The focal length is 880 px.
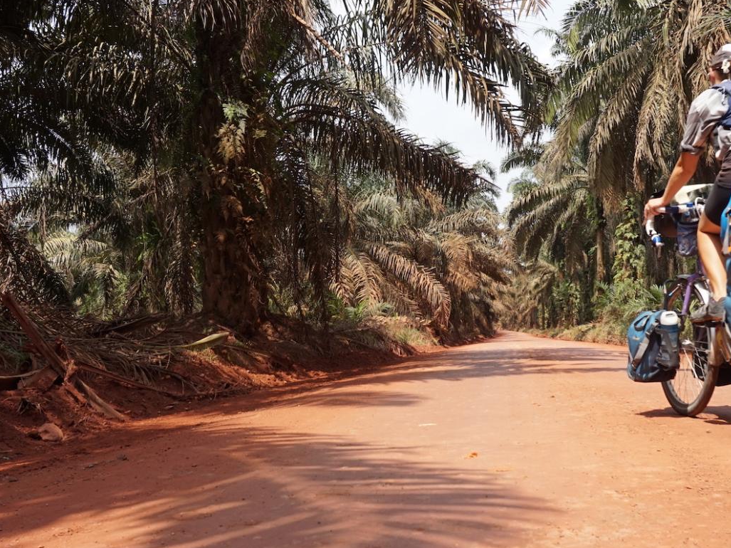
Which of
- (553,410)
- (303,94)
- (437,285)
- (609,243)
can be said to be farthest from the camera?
(609,243)

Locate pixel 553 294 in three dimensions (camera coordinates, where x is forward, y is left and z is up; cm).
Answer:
(5803, -1249, -140)

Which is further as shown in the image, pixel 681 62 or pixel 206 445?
pixel 681 62

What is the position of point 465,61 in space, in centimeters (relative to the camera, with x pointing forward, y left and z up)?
(1035, -118, 250)

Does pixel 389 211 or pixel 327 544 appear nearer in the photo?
pixel 327 544

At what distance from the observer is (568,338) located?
32438mm

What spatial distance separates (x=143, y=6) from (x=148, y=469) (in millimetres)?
8263

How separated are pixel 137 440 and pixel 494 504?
3.34 m

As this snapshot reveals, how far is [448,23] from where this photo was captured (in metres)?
9.46

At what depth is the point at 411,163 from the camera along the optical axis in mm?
13119

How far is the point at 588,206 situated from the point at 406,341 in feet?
63.3

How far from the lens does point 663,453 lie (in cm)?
390

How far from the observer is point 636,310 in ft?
80.4

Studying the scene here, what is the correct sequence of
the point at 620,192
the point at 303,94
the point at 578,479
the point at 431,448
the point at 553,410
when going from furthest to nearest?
1. the point at 620,192
2. the point at 303,94
3. the point at 553,410
4. the point at 431,448
5. the point at 578,479

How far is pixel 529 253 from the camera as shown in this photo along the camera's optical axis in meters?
42.7

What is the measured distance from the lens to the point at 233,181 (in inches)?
443

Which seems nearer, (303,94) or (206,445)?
(206,445)

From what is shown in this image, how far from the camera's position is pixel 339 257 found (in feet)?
47.7

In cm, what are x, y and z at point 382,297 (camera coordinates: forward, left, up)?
(2820, -56, -74)

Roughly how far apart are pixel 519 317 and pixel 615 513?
7519 cm

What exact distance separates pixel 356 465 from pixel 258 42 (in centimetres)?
782

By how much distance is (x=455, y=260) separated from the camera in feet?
114

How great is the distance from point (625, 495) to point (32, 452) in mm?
3983
